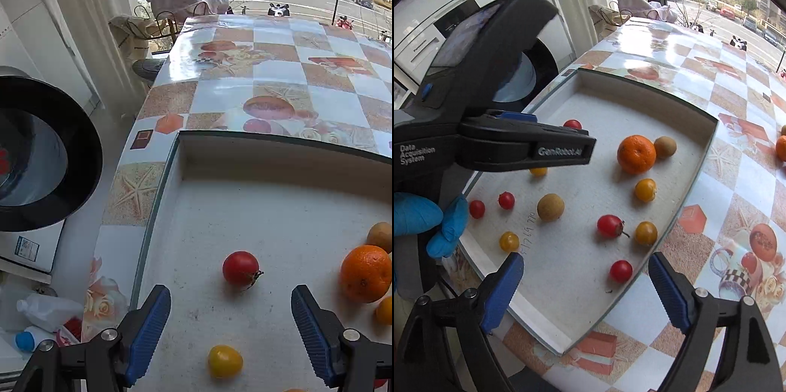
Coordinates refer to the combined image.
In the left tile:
Prompt: which is deeper the yellow tomato seen at 224,361 or the white tray seen at 289,151
Response: The white tray.

Prompt: Set the gripper width for the red tomato seen at 241,268: how wide is it?
Response: 23 millimeters.

Prompt: Pick the farther one: the checked tablecloth seen at 303,69 or the brown longan seen at 382,237.
Response: The checked tablecloth.

Prompt: Find the depth of the red tomato seen at 241,268.
Response: 141 millimeters.

